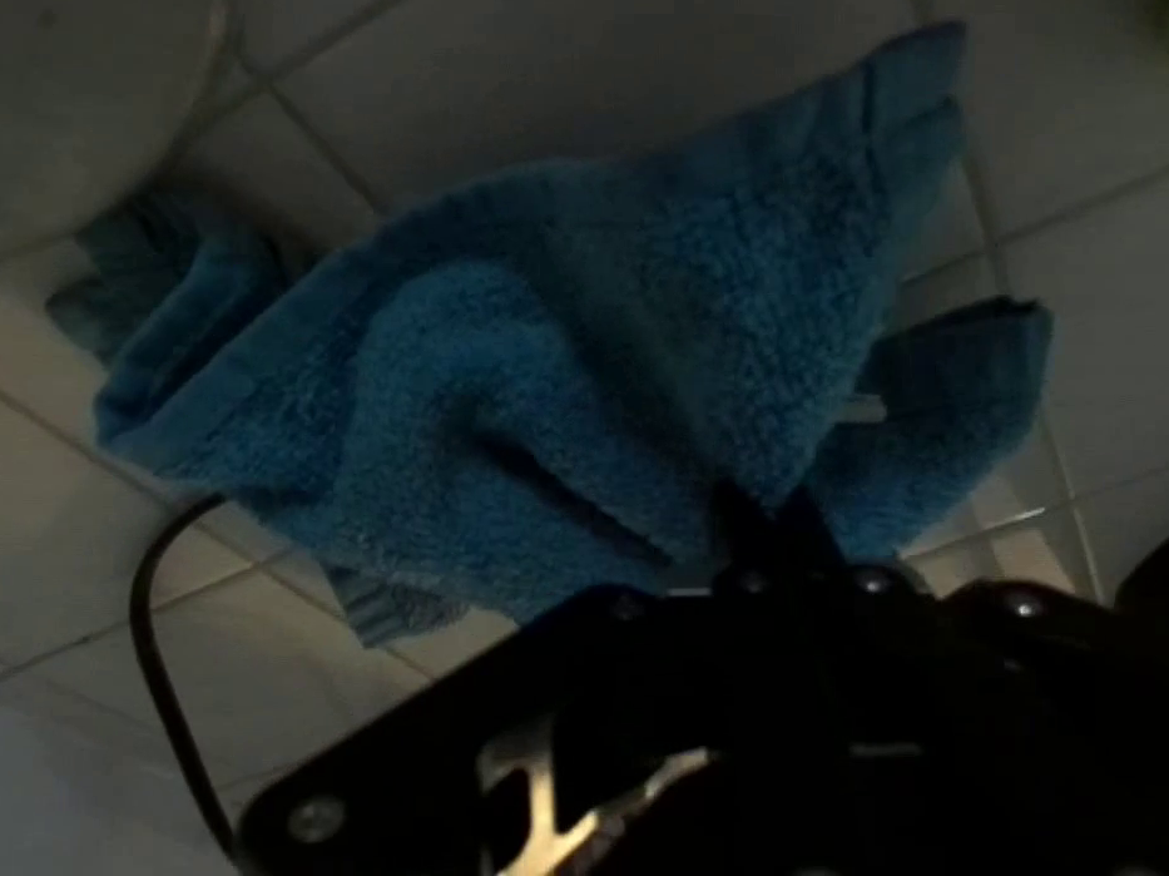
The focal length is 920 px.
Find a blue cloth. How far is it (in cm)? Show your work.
Position in the image: (519, 451)
Edges: (125, 458), (894, 295)
Size in the image = √((894 − 125)² + (458 − 295)²) = 786 px
True size ≈ 14.0 cm
Depth = focal length × true size ÷ size in the image = 920 × 14.0 ÷ 786 = 16.4 cm
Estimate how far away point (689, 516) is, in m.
0.165
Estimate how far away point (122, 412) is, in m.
0.172
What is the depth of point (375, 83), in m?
0.173
